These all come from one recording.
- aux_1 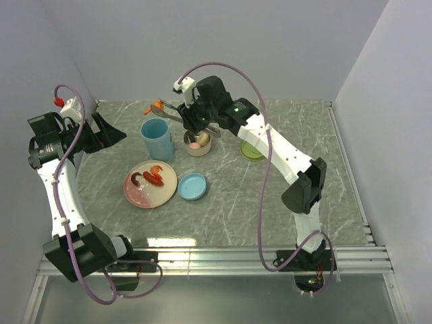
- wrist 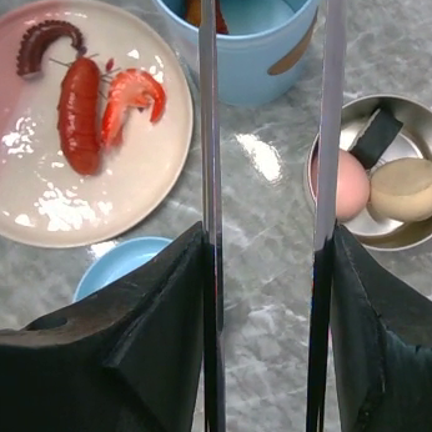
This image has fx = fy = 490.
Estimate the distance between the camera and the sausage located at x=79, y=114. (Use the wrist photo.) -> In camera coordinates, the sausage located at x=79, y=114 has a depth of 15.1 in.
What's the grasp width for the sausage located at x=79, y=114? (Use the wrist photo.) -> For the sausage located at x=79, y=114, the width is 1.2 in.
